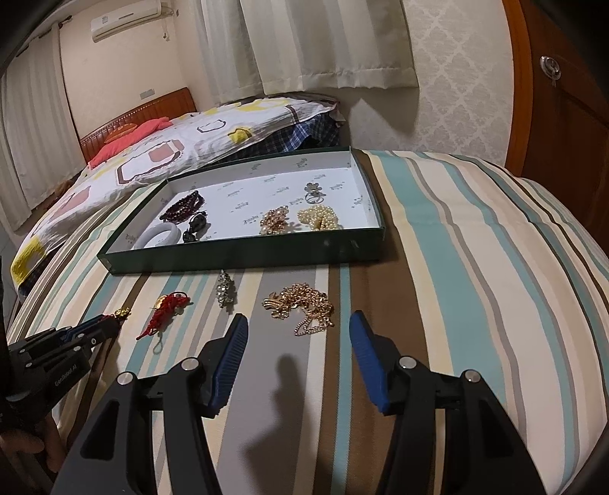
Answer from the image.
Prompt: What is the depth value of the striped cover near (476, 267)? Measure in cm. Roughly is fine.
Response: I'd estimate 16 cm.

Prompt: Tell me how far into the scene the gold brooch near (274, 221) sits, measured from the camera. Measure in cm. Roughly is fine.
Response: It's about 24 cm away.

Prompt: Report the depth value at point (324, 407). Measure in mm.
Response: 115 mm.

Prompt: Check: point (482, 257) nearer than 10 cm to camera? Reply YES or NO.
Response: NO.

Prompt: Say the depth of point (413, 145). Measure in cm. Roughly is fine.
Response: That's 72 cm.

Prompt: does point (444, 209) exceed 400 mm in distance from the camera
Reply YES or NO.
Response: NO.

